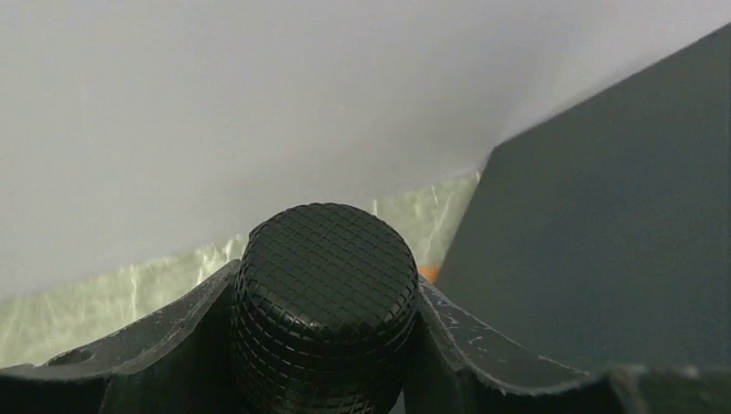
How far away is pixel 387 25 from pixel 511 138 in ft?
0.951

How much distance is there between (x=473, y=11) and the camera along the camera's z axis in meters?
0.404

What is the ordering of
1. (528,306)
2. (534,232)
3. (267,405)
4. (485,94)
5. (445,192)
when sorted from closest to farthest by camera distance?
(267,405), (528,306), (534,232), (485,94), (445,192)

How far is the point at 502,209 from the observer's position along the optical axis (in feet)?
1.654

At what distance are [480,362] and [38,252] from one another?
1.558ft

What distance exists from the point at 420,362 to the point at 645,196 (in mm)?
324

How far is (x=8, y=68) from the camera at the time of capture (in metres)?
0.284

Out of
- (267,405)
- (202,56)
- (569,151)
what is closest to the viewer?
(267,405)

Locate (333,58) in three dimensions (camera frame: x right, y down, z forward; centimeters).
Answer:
(-2.6, -11.9, 38.5)

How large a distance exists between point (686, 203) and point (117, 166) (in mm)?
422

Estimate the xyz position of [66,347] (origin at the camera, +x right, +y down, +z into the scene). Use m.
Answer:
(-0.285, 0.134, 0.435)

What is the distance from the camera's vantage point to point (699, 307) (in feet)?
0.856

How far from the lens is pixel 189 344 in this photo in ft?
0.278

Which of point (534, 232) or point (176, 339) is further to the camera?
point (534, 232)

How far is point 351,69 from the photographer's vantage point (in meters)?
0.404

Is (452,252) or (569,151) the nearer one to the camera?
(569,151)

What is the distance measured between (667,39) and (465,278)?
37.5 cm

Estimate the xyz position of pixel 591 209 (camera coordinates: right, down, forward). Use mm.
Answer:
(181, 2, 390)

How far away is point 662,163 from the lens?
36.5 cm

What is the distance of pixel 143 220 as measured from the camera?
449 mm

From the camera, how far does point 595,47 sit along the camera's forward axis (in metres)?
0.521

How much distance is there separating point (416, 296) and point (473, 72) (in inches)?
15.92
